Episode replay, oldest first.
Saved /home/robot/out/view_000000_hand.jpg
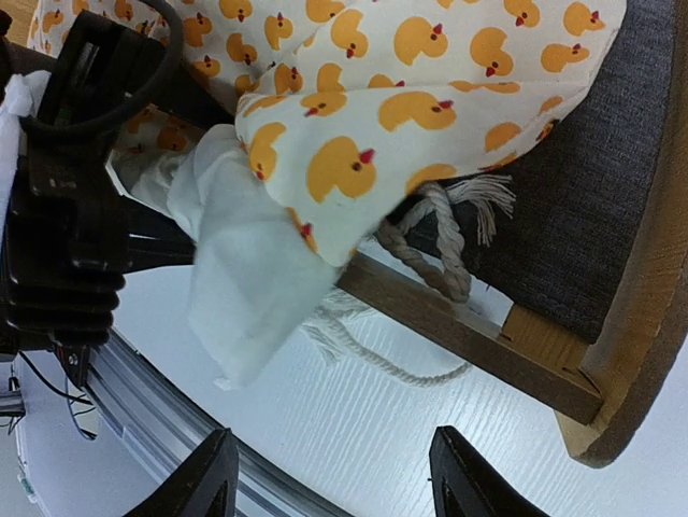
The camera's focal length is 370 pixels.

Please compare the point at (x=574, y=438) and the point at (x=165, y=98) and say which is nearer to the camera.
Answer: point at (x=574, y=438)
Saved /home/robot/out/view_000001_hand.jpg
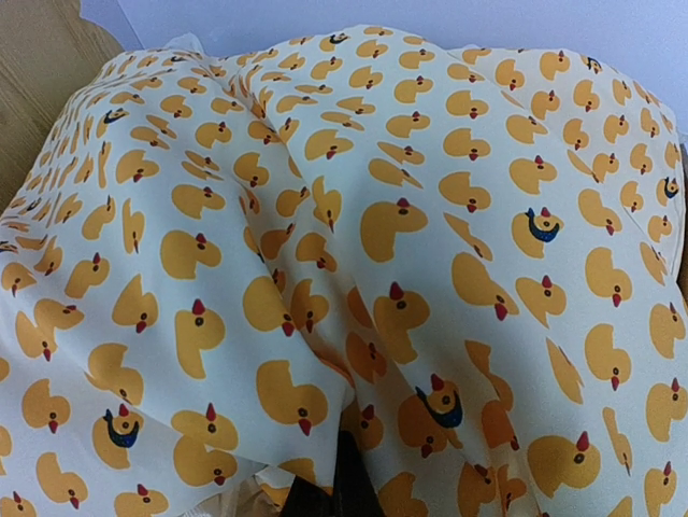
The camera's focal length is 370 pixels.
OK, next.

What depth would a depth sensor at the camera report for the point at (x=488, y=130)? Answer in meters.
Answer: 0.12
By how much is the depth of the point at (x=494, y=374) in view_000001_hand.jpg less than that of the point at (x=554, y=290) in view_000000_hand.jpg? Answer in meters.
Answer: 0.02
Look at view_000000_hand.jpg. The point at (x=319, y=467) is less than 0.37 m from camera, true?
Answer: Yes
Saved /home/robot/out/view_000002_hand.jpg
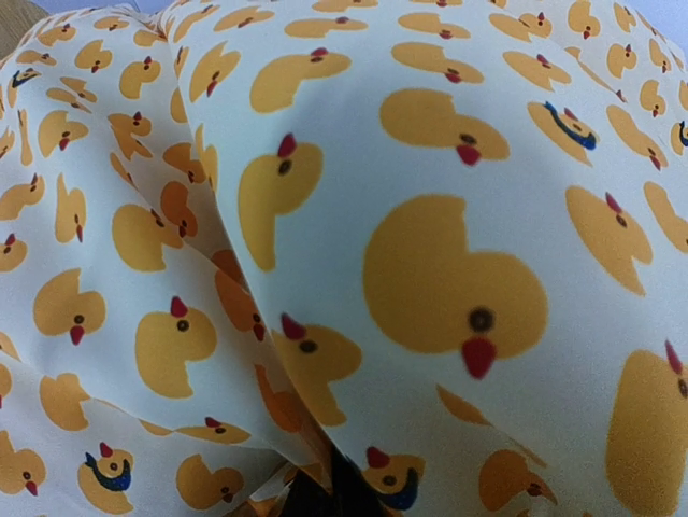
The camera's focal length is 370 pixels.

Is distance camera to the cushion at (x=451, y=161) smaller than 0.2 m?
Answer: Yes
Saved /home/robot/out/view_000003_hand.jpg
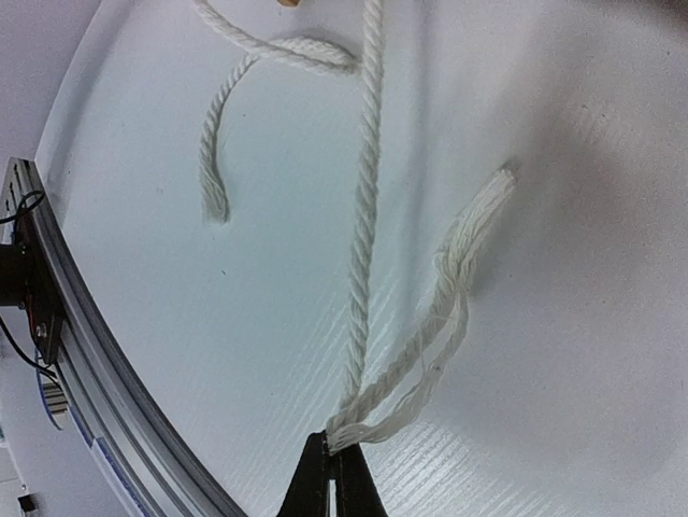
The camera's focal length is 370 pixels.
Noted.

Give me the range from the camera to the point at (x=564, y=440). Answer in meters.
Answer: 0.10
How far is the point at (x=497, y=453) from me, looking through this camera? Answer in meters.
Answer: 0.11
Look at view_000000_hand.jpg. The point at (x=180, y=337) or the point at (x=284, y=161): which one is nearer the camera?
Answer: point at (x=284, y=161)
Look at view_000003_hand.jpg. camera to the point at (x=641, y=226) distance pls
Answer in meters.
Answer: 0.09
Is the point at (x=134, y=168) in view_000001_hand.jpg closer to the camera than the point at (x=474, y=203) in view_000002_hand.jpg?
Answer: No
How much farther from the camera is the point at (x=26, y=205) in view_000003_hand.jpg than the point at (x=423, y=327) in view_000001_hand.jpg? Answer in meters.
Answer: 0.24
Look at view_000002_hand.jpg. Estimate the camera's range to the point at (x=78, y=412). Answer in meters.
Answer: 0.08
